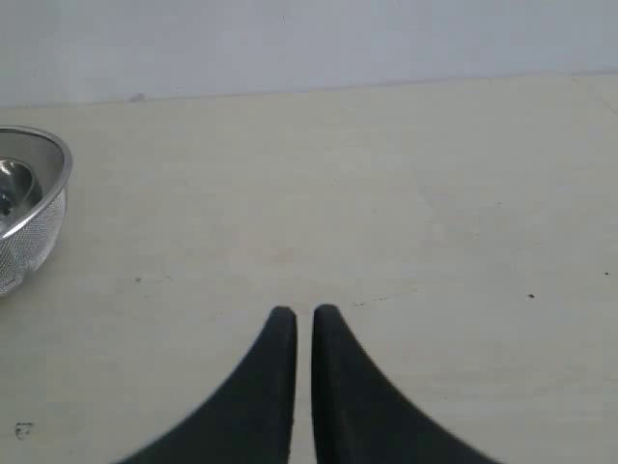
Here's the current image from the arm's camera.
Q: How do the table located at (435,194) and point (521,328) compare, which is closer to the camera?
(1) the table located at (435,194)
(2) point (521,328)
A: (2) point (521,328)
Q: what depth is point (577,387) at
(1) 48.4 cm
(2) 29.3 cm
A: (2) 29.3 cm
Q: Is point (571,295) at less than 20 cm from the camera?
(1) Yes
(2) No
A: (2) No
